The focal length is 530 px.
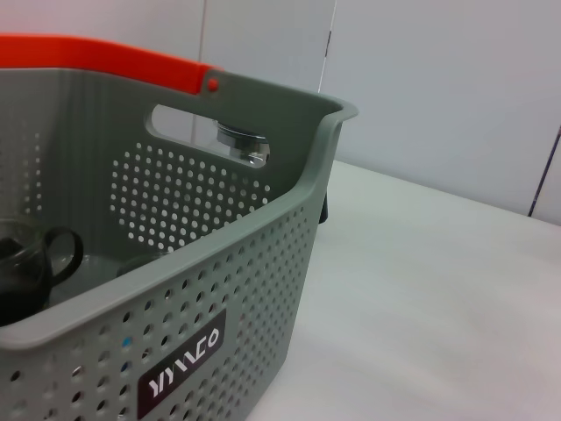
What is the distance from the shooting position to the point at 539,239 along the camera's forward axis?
72.3 centimetres

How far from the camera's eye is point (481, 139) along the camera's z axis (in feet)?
2.72

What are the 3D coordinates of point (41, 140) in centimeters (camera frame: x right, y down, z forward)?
(-18.2, -5.7, 42.1)

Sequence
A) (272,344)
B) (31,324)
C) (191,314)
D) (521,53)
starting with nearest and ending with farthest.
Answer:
(31,324), (191,314), (272,344), (521,53)

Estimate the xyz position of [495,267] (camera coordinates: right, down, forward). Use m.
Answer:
(0.251, 0.061, 0.610)

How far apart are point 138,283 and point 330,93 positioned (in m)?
0.79

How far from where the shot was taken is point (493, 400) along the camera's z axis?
1.293ft

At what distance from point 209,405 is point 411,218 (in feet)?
1.69

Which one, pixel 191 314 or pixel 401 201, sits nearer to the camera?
pixel 191 314

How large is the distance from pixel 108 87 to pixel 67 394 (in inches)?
12.21

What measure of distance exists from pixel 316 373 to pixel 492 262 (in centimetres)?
32.9

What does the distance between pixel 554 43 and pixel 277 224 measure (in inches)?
26.27

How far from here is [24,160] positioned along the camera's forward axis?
0.41 metres

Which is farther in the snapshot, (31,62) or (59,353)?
(31,62)

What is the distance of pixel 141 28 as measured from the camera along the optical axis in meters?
0.50

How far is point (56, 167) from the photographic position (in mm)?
438

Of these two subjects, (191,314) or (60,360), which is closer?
(60,360)

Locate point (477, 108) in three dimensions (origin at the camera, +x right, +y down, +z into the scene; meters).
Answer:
(0.309, -0.161, 0.820)

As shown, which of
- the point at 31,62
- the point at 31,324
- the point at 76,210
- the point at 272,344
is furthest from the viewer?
the point at 76,210

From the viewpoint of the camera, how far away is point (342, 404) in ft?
1.19

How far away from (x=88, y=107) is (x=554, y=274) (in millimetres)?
531

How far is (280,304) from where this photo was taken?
0.32m

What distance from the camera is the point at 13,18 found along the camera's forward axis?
38.8 cm
